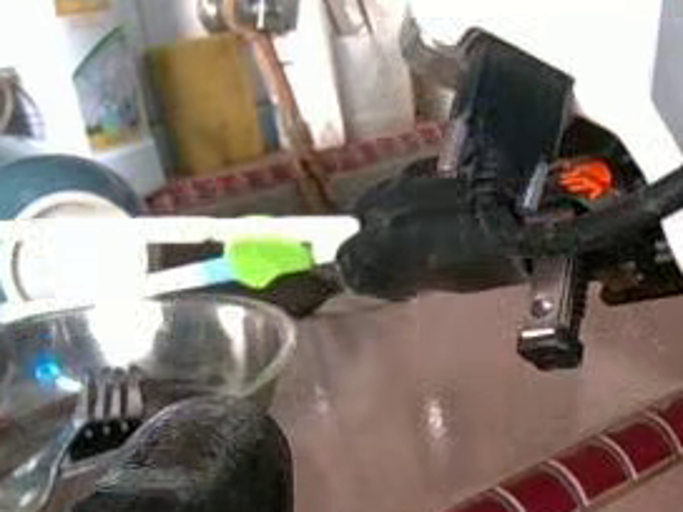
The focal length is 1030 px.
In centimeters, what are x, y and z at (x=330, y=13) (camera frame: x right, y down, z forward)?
(-0.5, -17.5, 77.3)

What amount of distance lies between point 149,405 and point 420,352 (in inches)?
3.70

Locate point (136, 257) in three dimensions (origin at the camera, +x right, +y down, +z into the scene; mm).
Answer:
(-77, 2, 409)

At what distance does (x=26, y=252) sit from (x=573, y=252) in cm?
26.7

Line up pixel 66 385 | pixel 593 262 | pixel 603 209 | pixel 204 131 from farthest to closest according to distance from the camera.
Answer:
pixel 204 131 → pixel 66 385 → pixel 593 262 → pixel 603 209

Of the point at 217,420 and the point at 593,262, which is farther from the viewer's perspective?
the point at 593,262

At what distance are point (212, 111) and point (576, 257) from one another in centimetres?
60.7

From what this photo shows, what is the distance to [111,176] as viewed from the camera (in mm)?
420

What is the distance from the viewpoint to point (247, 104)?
78.4 cm

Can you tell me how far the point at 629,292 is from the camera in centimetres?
22.0

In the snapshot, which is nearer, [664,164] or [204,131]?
[664,164]

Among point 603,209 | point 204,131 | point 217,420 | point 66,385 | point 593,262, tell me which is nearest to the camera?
point 217,420

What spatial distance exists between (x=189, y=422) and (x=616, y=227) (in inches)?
3.91

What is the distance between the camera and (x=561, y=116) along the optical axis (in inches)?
7.25

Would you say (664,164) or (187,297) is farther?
(187,297)

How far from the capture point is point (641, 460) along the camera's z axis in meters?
0.275

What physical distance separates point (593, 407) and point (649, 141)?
0.125 metres

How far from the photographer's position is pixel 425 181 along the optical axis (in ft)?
0.633

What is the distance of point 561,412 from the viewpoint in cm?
29.6

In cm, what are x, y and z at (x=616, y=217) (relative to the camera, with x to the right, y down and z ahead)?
(4.7, -0.7, 17.0)

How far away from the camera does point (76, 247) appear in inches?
15.75

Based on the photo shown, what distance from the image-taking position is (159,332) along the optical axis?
0.362 meters

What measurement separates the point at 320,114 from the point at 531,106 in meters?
0.600
